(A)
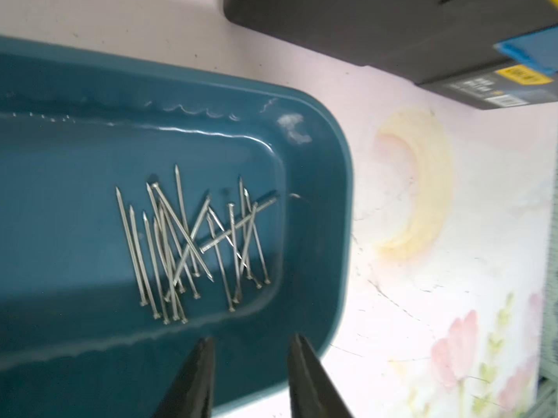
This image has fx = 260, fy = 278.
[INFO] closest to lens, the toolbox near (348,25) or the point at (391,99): The toolbox near (348,25)
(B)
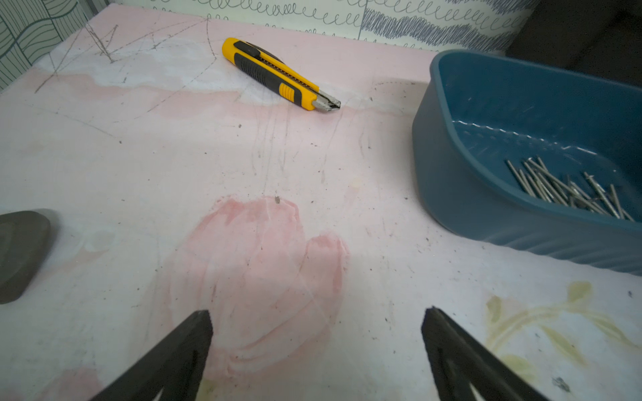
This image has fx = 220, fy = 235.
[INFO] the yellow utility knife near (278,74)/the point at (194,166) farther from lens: The yellow utility knife near (278,74)
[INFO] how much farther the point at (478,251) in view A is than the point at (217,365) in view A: 0.212 m
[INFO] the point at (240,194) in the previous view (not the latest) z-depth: 0.193 m
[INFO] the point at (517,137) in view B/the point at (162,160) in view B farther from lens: The point at (517,137) in view B
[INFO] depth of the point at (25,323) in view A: 0.136 m
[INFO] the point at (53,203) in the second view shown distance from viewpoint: 0.153 m
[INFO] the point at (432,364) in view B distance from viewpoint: 0.097 m
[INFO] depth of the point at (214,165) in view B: 0.186 m
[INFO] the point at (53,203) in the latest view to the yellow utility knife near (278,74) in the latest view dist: 0.202 m
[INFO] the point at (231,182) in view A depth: 0.188 m
